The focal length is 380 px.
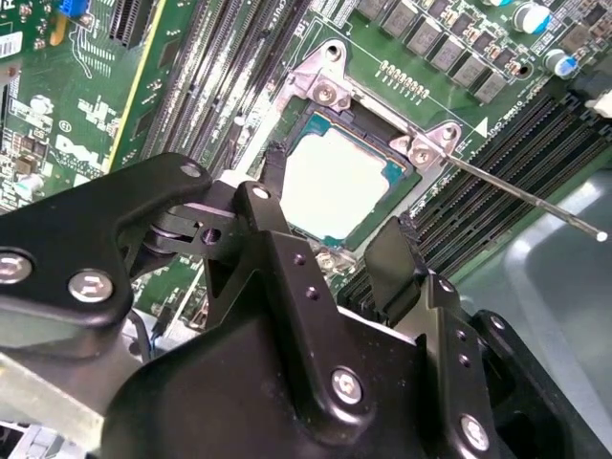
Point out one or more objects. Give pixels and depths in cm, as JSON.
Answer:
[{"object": "cpu", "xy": [339, 186], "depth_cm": 16.2}]

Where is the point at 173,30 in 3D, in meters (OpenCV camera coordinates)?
(-0.042, -0.064, 0.122)

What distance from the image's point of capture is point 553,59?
130mm

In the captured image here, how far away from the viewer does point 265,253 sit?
8.5 centimetres

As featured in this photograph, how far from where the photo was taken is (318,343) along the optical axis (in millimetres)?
66

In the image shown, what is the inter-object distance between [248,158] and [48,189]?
105 millimetres

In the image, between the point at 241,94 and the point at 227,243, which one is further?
the point at 241,94

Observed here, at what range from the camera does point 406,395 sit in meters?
0.075

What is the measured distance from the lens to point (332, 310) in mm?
76

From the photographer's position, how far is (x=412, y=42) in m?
0.127

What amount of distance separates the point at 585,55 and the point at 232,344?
0.492 ft

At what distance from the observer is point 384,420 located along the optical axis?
2.65 inches

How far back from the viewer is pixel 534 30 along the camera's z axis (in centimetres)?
12.0

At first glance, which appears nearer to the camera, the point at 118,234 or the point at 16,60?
the point at 118,234

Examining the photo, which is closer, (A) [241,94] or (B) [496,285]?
(A) [241,94]

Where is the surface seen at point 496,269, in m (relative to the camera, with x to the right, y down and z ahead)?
(0.093, 0.020, 0.183)

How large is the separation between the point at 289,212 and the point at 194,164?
7.1cm
